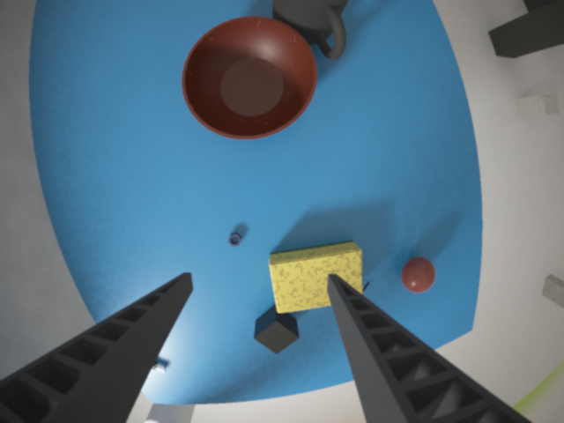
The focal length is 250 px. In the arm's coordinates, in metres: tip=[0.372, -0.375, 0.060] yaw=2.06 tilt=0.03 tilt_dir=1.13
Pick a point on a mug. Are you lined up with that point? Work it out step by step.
Mug: pixel (315, 22)
Where the gripper would land: (266, 215)
Error right in the image ≈ 0.043 m
Error up in the image ≈ 0.183 m
Image right, in the arm's axes = (cos(yaw), sin(yaw)) = (cos(2.06), sin(2.06)) = (-0.470, 0.883)
Image up, in the arm's axes = (-sin(yaw), cos(yaw)) = (-0.883, -0.470)
Move = error right · image right + error up · image up = 0.043 · (-0.470, 0.883) + 0.183 · (-0.883, -0.470) = (-0.182, -0.048) m
Goal = tip + move = (0.372, -0.375) + (-0.182, -0.048) = (0.190, -0.423) m
Distance to move = √((-0.182)² + (-0.048)²) = 0.188 m
Lined up (within 0.02 m)? 0.188 ≥ 0.02, so no
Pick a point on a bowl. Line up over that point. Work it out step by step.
Bowl: pixel (249, 77)
Where the gripper would land: (266, 215)
Error right in the image ≈ -0.016 m
Error up in the image ≈ 0.142 m
Image right, in the arm's axes = (cos(yaw), sin(yaw)) = (cos(2.06), sin(2.06)) = (-0.470, 0.883)
Image up, in the arm's axes = (-sin(yaw), cos(yaw)) = (-0.883, -0.470)
Move = error right · image right + error up · image up = -0.016 · (-0.470, 0.883) + 0.142 · (-0.883, -0.470) = (-0.118, -0.081) m
Goal = tip + move = (0.372, -0.375) + (-0.118, -0.081) = (0.254, -0.456) m
Distance to move = √((-0.118)² + (-0.081)²) = 0.143 m
Lined up before the move (within 0.02 m)? 0.143 ≥ 0.02, so no
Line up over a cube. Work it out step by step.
Cube: pixel (276, 330)
Where the gripper would land: (266, 215)
Error right in the image ≈ 0.009 m
Error up in the image ≈ -0.118 m
Image right, in the arm's axes = (cos(yaw), sin(yaw)) = (cos(2.06), sin(2.06)) = (-0.470, 0.883)
Image up, in the arm's axes = (-sin(yaw), cos(yaw)) = (-0.883, -0.470)
Move = error right · image right + error up · image up = 0.009 · (-0.470, 0.883) + (-0.118) · (-0.883, -0.470) = (0.100, 0.063) m
Goal = tip + move = (0.372, -0.375) + (0.100, 0.063) = (0.472, -0.312) m
Distance to move = √(0.100² + 0.063²) = 0.118 m
Lined up before the move (within 0.02 m)? 0.118 ≥ 0.02, so no
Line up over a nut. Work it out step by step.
Nut: pixel (234, 243)
Where the gripper would land: (266, 215)
Error right in the image ≈ -0.033 m
Error up in the image ≈ -0.029 m
Image right, in the arm's axes = (cos(yaw), sin(yaw)) = (cos(2.06), sin(2.06)) = (-0.470, 0.883)
Image up, in the arm's axes = (-sin(yaw), cos(yaw)) = (-0.883, -0.470)
Move = error right · image right + error up · image up = -0.033 · (-0.470, 0.883) + (-0.029) · (-0.883, -0.470) = (0.041, -0.016) m
Goal = tip + move = (0.372, -0.375) + (0.041, -0.016) = (0.413, -0.391) m
Distance to move = √(0.041² + (-0.016)²) = 0.044 m
Lined up before the move (within 0.02 m)? 0.044 ≥ 0.02, so no
